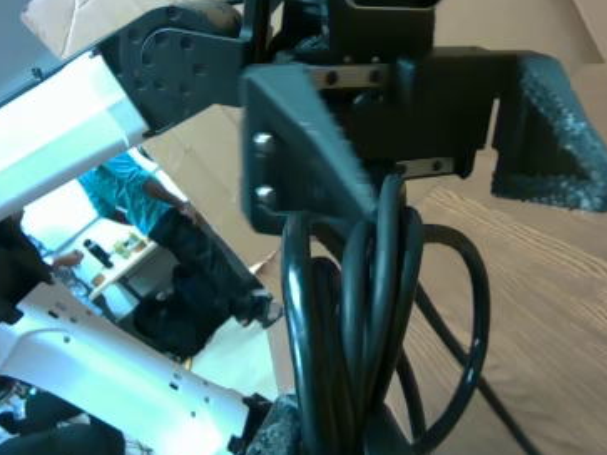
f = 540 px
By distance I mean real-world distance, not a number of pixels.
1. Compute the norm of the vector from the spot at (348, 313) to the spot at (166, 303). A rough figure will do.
343 cm
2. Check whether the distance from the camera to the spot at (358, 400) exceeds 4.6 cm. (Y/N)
Y
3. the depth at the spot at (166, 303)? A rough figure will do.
339 cm
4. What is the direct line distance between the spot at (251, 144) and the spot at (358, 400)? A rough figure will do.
14 cm
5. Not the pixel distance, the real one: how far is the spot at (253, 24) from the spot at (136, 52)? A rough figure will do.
6 cm
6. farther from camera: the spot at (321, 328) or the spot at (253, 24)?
the spot at (253, 24)
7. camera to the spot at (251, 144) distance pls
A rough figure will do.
21 cm
